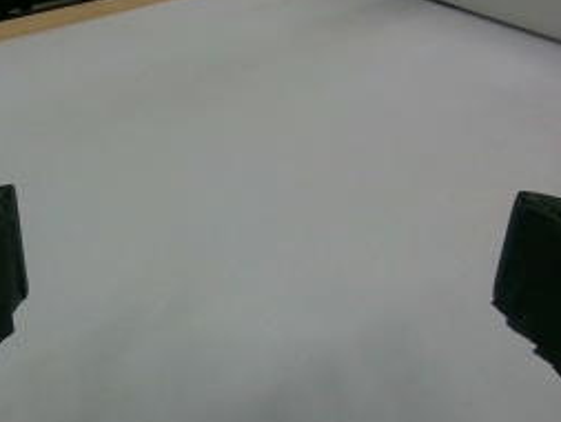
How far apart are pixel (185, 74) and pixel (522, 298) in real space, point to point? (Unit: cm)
27.9
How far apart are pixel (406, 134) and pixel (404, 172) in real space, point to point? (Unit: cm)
3.6
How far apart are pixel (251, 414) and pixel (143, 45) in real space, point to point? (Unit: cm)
29.1
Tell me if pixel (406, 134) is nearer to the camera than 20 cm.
no
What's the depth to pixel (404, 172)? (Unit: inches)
10.3
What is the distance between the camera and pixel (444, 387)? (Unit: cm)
17.4
